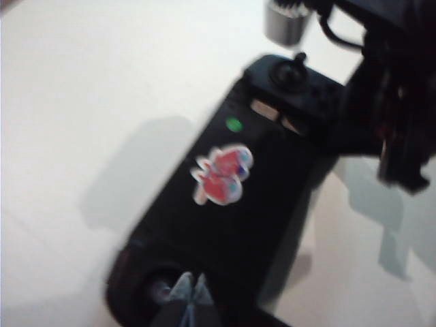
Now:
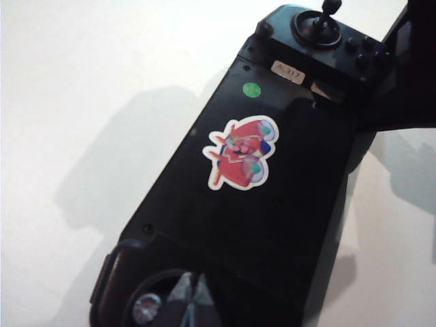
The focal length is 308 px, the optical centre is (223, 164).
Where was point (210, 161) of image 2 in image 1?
[198, 182]
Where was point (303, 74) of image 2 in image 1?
[276, 112]
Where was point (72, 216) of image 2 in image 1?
[94, 215]
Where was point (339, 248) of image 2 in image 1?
[300, 247]
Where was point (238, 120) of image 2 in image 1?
[221, 150]
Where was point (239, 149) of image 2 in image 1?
[220, 173]
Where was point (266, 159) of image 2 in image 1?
[241, 181]
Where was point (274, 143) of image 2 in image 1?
[249, 168]
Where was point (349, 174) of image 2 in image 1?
[313, 191]
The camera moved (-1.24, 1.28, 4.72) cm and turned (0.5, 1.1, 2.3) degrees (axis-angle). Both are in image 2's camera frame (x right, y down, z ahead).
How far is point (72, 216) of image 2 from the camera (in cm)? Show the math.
In image 1: (94, 215)
Lens distortion: small
With the camera's turn undone = (94, 215) rotated by (-0.5, -1.1, -2.3) degrees = (89, 224)
Shift in x = 89 − 72 = 17 px
Pixels from centre = 89 − 223 = -134 px
Depth = (focal length × move right − pixels from centre × move ahead) / shift = (308 × (-1.24) − (-134) × 4.72) / 17 = (-381.92 − (-632.48)) / 17 = 250.56 / 17 = 14.7 cm
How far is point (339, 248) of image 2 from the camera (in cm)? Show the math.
In image 1: (300, 247)
Lens distortion: small
With the camera's turn undone = (300, 247) rotated by (-0.5, -1.1, -2.3) degrees = (297, 246)
Shift in x = 297 − 339 = -42 px
Pixels from centre = 297 − 223 = 74 px
Depth = (focal length × move right − pixels from centre × move ahead) / shift = (308 × (-1.24) − 74 × 4.72) / (-42) = (-381.92 − 349.28) / (-42) = -731.2 / (-42) = 17.4 cm
